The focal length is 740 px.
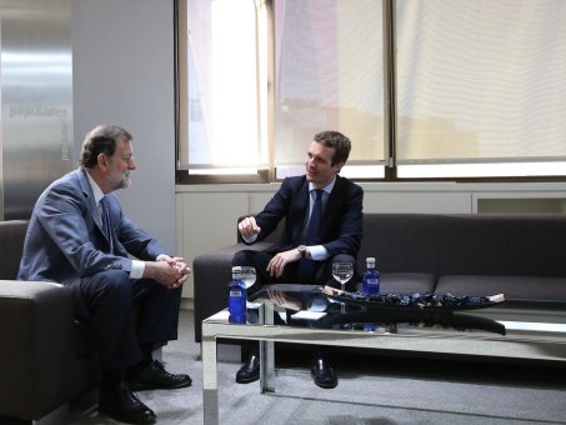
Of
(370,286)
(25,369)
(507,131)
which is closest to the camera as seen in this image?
(25,369)

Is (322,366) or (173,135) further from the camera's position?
(173,135)

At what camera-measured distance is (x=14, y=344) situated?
2467mm

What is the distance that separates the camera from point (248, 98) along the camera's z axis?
202 inches

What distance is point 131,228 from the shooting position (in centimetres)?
341

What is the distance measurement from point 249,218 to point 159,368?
3.09ft

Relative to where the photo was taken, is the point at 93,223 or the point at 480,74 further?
the point at 480,74

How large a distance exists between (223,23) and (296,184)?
1.85m

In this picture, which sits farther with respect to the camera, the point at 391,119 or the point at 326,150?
the point at 391,119

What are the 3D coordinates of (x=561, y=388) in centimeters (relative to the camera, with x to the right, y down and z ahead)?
(118, 74, 321)

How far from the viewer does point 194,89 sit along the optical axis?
17.0 feet

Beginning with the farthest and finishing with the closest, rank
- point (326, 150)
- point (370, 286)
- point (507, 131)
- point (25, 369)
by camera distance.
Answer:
point (507, 131) → point (326, 150) → point (370, 286) → point (25, 369)

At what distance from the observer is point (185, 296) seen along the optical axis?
16.6ft

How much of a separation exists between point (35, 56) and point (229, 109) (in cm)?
137

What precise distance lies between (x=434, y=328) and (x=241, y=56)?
3.22m

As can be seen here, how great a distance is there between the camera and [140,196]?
16.4ft

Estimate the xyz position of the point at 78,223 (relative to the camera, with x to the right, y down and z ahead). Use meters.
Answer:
(-0.80, 0.04, 2.86)

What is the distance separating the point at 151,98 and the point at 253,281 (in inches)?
100

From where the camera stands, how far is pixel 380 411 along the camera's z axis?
2.86 metres

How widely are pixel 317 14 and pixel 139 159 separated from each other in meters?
1.54

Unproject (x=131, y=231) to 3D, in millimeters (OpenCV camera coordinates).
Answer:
(-698, 89, 3399)

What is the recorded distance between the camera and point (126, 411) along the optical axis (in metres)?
2.72

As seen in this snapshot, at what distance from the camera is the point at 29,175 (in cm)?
440
